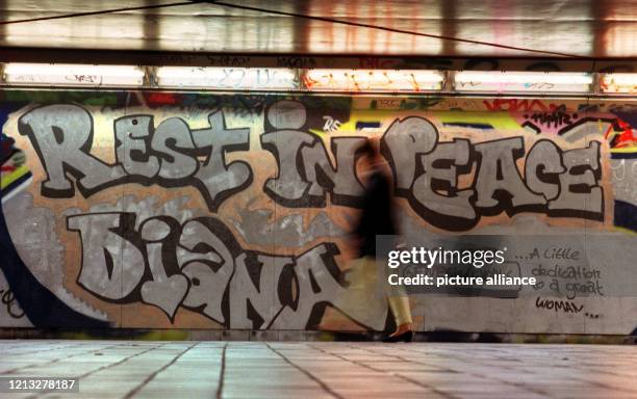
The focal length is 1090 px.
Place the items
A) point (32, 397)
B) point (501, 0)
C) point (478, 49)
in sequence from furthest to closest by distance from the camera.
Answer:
point (478, 49), point (501, 0), point (32, 397)

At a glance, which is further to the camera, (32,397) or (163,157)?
(163,157)

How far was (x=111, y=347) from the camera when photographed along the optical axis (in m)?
11.6

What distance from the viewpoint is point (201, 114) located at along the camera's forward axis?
49.6 feet

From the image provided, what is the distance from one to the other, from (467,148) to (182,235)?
4.15 meters

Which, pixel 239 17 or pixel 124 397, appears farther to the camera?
pixel 239 17

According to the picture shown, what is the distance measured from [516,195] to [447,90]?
179 centimetres

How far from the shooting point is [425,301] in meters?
15.1

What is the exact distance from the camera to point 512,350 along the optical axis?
480 inches

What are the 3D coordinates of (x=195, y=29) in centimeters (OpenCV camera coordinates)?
(-148, -204, 1306)

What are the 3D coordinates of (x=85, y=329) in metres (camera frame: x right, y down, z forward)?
(-3.17, 1.78, 14.82)

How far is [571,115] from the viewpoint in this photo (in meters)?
15.3

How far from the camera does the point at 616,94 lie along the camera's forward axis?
49.1ft

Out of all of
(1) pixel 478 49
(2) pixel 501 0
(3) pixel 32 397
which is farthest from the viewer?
(1) pixel 478 49

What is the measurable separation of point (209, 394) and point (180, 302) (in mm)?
8828

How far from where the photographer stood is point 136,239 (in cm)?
1503

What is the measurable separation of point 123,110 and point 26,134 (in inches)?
54.4

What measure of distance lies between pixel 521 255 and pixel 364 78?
3.32m

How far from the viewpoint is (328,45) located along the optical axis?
13.9 m

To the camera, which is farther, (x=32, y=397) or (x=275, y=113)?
(x=275, y=113)

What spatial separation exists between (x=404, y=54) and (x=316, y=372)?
293 inches

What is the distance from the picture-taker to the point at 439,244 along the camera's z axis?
49.7ft

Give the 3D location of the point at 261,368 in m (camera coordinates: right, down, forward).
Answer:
(-0.43, 1.29, 8.31)
